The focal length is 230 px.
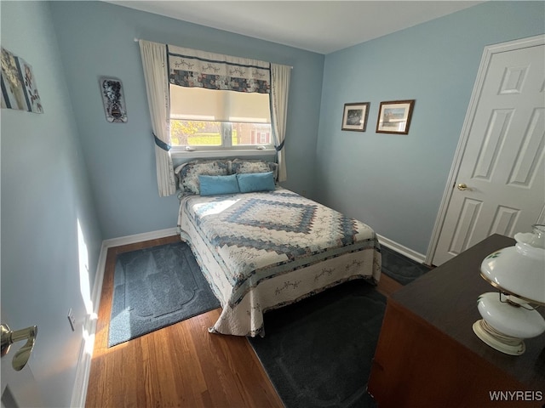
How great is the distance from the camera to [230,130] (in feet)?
10.2

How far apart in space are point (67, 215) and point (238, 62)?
7.95 ft

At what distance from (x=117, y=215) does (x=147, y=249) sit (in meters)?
0.54

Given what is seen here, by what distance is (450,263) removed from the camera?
4.18 ft

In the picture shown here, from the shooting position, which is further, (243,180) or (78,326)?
(243,180)

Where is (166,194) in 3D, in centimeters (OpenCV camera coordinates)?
(-131, -12, 285)

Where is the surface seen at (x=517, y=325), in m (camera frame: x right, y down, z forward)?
(0.75, 0.37, 0.70)

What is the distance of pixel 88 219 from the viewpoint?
7.08 feet

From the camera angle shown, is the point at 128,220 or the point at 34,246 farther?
the point at 128,220

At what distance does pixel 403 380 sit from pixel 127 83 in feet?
10.7

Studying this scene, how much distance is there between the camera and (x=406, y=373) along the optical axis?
1.01 meters

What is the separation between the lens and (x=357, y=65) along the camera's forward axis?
9.94 ft

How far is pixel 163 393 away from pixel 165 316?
583 mm

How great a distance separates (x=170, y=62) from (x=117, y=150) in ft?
3.67

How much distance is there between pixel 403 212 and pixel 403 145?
2.58ft

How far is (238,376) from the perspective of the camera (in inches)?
55.4

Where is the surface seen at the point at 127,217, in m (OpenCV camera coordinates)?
(-1.75, 0.16, 2.78)

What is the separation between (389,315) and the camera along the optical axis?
103 cm

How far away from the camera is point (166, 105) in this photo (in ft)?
8.48

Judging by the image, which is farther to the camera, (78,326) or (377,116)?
(377,116)

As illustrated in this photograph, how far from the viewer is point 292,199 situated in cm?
276

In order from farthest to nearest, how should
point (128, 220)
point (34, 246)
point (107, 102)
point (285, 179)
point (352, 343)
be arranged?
1. point (285, 179)
2. point (128, 220)
3. point (107, 102)
4. point (352, 343)
5. point (34, 246)

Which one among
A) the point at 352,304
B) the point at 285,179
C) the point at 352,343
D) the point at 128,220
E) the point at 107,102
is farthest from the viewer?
the point at 285,179
